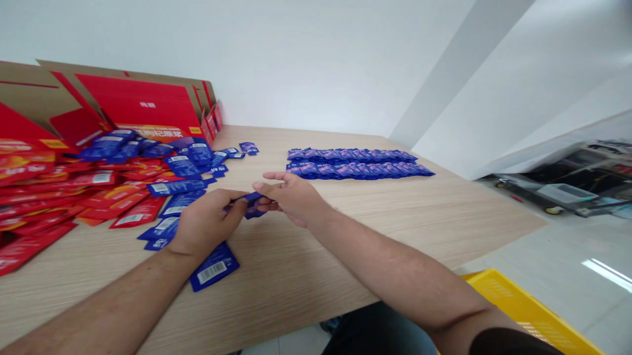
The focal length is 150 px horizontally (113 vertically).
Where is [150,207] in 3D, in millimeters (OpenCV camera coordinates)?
(-362, 86, 342)

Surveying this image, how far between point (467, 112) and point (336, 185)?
3.502 ft

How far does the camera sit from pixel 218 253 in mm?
273

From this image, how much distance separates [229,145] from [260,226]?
1.724 ft

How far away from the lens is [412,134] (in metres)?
1.08

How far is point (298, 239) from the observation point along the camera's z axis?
329 millimetres

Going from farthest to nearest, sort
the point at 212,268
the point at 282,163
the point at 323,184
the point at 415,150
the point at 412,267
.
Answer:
the point at 415,150
the point at 282,163
the point at 323,184
the point at 212,268
the point at 412,267

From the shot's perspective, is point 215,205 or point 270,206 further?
point 270,206

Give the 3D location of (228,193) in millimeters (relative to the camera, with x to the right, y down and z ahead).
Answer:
(-130, 31, 237)

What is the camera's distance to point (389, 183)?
56.4cm

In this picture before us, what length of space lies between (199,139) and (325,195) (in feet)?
1.68

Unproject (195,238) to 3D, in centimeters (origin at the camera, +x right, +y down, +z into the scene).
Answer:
(-16.0, 11.0, 21.0)

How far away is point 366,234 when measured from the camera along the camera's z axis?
215mm

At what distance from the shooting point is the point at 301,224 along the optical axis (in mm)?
244

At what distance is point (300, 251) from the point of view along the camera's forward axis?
0.31 m

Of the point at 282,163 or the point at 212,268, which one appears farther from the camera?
the point at 282,163

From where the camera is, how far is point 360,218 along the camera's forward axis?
0.40 meters

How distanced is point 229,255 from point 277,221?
0.12 metres

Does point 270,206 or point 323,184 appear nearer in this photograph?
point 270,206

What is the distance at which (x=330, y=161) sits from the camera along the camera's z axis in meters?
0.63

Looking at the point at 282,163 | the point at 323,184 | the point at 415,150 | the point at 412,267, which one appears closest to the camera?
the point at 412,267

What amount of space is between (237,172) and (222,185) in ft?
0.29

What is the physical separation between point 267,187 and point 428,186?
600mm
